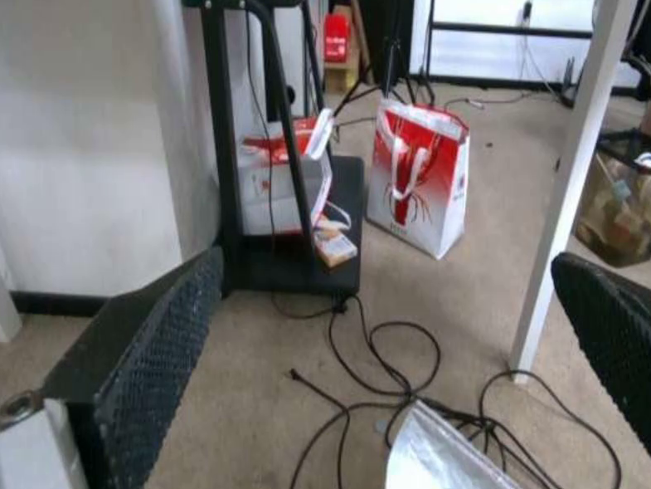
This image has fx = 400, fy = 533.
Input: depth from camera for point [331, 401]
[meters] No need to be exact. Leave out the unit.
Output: 0.89
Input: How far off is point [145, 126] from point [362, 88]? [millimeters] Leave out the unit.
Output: 1950
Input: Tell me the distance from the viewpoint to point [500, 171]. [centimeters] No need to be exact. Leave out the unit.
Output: 177
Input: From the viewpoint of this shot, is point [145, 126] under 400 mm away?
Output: No
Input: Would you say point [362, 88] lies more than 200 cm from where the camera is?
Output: Yes
